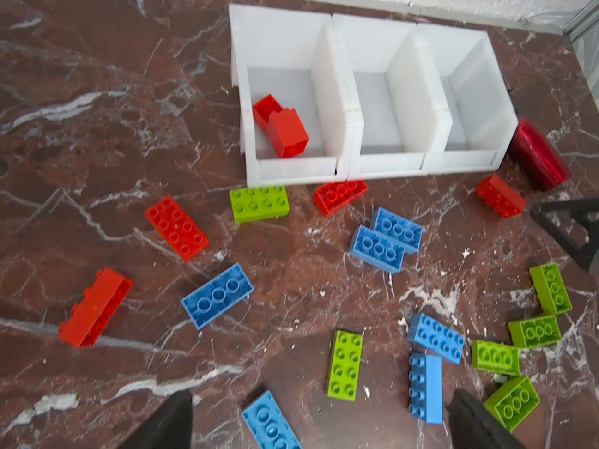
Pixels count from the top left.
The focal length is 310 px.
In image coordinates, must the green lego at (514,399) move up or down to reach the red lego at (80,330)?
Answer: Up
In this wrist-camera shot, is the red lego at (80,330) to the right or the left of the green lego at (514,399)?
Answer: Left
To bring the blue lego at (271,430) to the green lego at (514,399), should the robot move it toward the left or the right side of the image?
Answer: Right
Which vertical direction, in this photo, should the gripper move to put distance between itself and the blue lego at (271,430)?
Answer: Up
